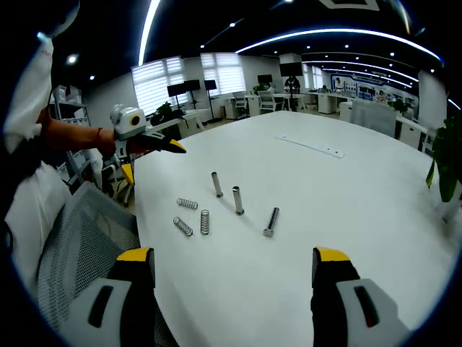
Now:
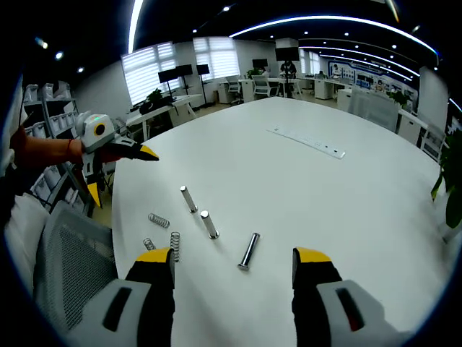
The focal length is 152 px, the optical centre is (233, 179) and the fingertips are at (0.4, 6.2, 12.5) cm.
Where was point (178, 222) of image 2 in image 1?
[206, 204]
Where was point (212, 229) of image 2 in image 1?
[240, 204]
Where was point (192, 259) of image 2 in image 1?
[221, 230]
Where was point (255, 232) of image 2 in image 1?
[275, 207]
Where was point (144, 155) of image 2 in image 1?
[172, 147]
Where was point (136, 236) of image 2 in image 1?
[162, 219]
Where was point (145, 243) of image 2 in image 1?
[175, 222]
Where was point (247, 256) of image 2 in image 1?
[270, 224]
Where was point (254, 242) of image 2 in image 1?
[275, 214]
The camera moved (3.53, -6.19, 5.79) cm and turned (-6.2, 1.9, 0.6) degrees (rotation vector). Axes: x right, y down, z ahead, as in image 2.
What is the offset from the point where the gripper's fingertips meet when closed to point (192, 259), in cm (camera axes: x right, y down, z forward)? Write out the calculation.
In image 1: (221, 230)
Lens distortion: too large to triangulate
Depth by eye ≈ 21.1 cm
Right of the camera ≈ -6.6 cm
Down from the camera ≈ 12.7 cm
From the fingertips = (right, down, depth) - fingertips = (-6.6, 12.7, 21.1) - (0.4, 6.2, 12.5) = (-7.0, 6.5, 8.6) cm
Between the fingers? no
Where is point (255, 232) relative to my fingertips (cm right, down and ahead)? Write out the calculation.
In image 1: (275, 207)
Lens distortion: small
Without the rotation = (275, 207) rotated by (6.2, -1.9, -0.6) degrees = (269, 190)
Parallax in y = 190 - 232 = -42 px
Pixels from centre = 190 - 179 = 11 px
Depth = (focal length × move down - pixels from centre × move ahead) / parallax = (152 × (-6.19) - 11 × 5.79) / (-42) = (-940.88 - 63.69) / (-42) = -1004.57 / (-42) = 23.9 cm
Right of the camera ≈ 3.5 cm
Down from the camera ≈ 8.7 cm
From the fingertips = (right, down, depth) - fingertips = (3.5, 8.7, 23.9) - (0.4, 6.2, 12.5) = (3.1, 2.5, 11.4) cm
Between the fingers? no
